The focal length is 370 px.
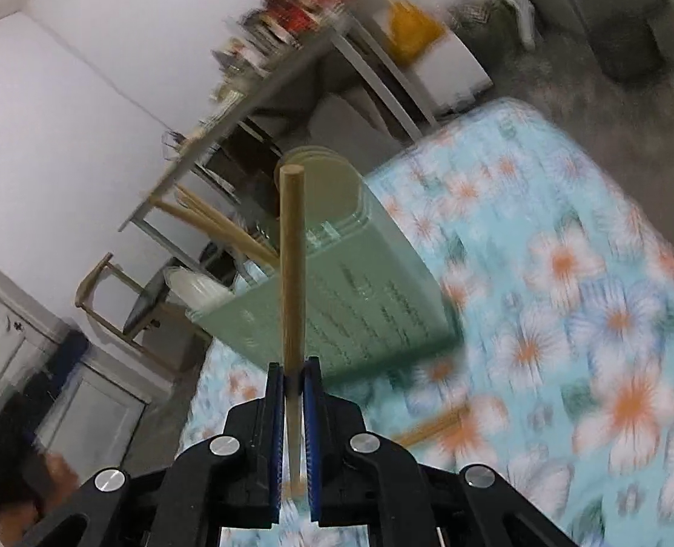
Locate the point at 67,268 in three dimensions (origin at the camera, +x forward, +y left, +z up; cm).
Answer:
(155.6, 137.7, 3.5)

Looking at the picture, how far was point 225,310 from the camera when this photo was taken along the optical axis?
28.8 centimetres

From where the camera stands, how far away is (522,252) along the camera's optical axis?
28.4 centimetres

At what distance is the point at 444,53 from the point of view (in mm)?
1505

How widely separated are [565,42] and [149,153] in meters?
2.682

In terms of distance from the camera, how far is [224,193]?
6.358 ft

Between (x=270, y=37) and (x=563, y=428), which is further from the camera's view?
(x=270, y=37)

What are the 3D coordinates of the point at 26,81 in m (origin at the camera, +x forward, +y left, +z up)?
(1.591, 2.015, 1.334)

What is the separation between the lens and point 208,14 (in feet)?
6.026

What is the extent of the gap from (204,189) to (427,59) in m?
1.466

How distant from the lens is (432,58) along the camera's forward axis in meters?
1.531

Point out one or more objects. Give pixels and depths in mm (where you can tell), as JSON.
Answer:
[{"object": "wooden chopstick", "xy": [293, 270], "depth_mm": 102}, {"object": "floral cloth", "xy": [628, 367]}, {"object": "green utensil caddy", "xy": [355, 301], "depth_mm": 267}]

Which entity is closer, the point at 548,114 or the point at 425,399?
the point at 425,399

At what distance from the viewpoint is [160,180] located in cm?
122.1

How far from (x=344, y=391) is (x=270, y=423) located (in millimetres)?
251

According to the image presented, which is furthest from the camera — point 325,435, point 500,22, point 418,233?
point 500,22

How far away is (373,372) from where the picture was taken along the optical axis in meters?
0.320

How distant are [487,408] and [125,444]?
6.900 ft
